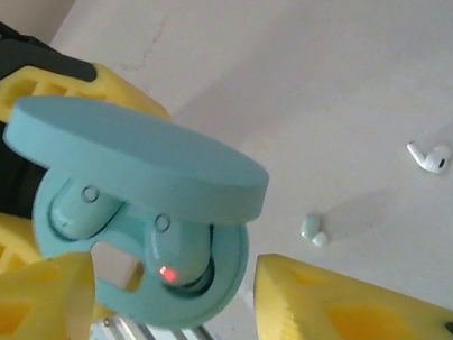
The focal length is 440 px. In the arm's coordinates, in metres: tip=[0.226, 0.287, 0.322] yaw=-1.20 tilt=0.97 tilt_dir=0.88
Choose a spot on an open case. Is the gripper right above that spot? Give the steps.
Open case: at (136, 284)
Where the gripper would land: (180, 273)
Gap right in the image ≈ -0.014 m
Gap up in the image ≈ -0.003 m
Image right, in the arm's axes = (cos(yaw), sin(yaw)) = (cos(-1.20), sin(-1.20)) = (0.362, -0.932)
Image up, in the arm's axes = (-sin(yaw), cos(yaw)) = (0.932, 0.362)
Move = gap right · image right + gap up · image up = -0.014 · (0.362, -0.932) + (-0.003) · (0.932, 0.362) = (-0.008, 0.012) m
New position = tip + move = (0.226, 0.287) + (-0.008, 0.012) = (0.218, 0.299) m
Distance to move = √((-0.008)² + 0.012²) = 0.014 m
Lined up (within 0.02 m)? 0.014 < 0.02, so yes
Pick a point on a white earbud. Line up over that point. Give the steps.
White earbud: at (428, 158)
Where the gripper would land: (180, 273)
Gap right in the image ≈ 0.027 m
Gap up in the image ≈ 0.083 m
Image right, in the arm's axes = (cos(yaw), sin(yaw)) = (cos(-1.20), sin(-1.20)) = (0.362, -0.932)
Image up, in the arm's axes = (-sin(yaw), cos(yaw)) = (0.932, 0.362)
Move = gap right · image right + gap up · image up = 0.027 · (0.362, -0.932) + 0.083 · (0.932, 0.362) = (0.087, 0.005) m
New position = tip + move = (0.226, 0.287) + (0.087, 0.005) = (0.313, 0.292) m
Distance to move = √(0.087² + 0.005²) = 0.087 m
Lined up already (within 0.02 m)? 0.087 ≥ 0.02, so no
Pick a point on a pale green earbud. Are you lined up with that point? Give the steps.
Pale green earbud: at (313, 229)
Where the gripper would land: (180, 273)
Gap right in the image ≈ -0.069 m (measured in the arm's xy plane; from this camera angle, the point appears right of the landing spot)
Gap up in the image ≈ 0.035 m
Image right, in the arm's axes = (cos(yaw), sin(yaw)) = (cos(-1.20), sin(-1.20)) = (0.362, -0.932)
Image up, in the arm's axes = (-sin(yaw), cos(yaw)) = (0.932, 0.362)
Move = gap right · image right + gap up · image up = -0.069 · (0.362, -0.932) + 0.035 · (0.932, 0.362) = (0.008, 0.077) m
New position = tip + move = (0.226, 0.287) + (0.008, 0.077) = (0.234, 0.364) m
Distance to move = √(0.008² + 0.077²) = 0.077 m
Lined up (within 0.02 m)? 0.077 ≥ 0.02, so no
